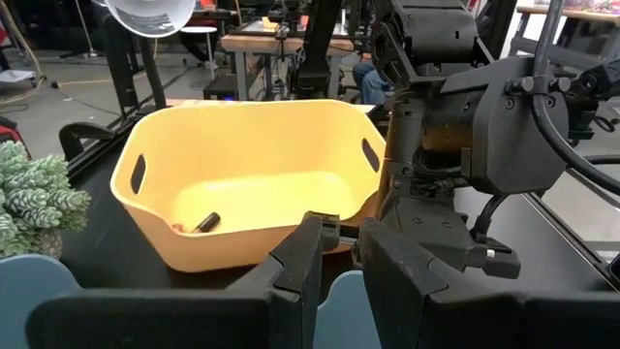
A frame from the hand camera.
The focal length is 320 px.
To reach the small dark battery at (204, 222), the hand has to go left.
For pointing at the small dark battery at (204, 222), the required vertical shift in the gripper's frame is down.
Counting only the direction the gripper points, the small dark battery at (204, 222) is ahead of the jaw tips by 10.6 inches.
